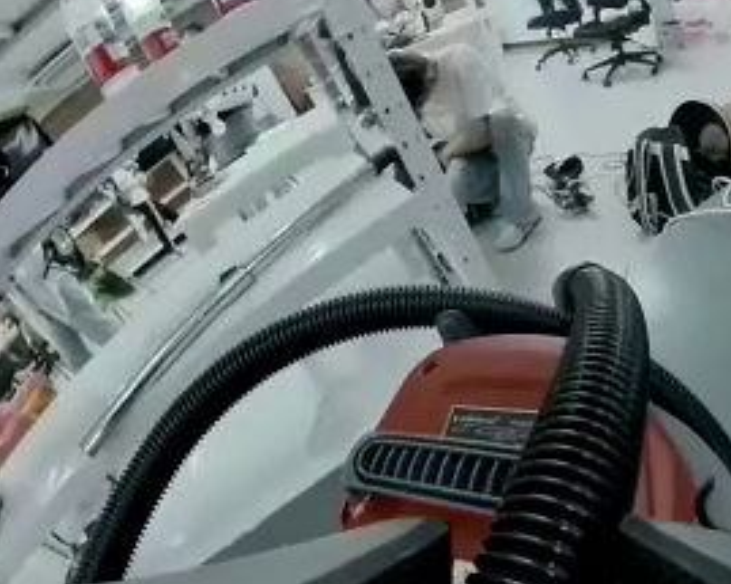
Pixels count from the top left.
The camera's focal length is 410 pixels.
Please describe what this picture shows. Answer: The picture shows a tilted view of a cluttered indoor workspace, with a red machine and a black ribbed hose in the foreground, white shelving beside them, and a seated person in the background.
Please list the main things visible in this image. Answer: Hose, red machine, metal tube, shelving, person, office chairs, backpack
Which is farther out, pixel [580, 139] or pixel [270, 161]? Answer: Pixel [580, 139].
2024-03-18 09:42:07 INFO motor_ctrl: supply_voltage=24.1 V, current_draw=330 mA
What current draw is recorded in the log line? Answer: The recorded current draw is 330 mA.
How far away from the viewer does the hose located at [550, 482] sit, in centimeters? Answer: Around 9.0 cm.
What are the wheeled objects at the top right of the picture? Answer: They are black office chairs.
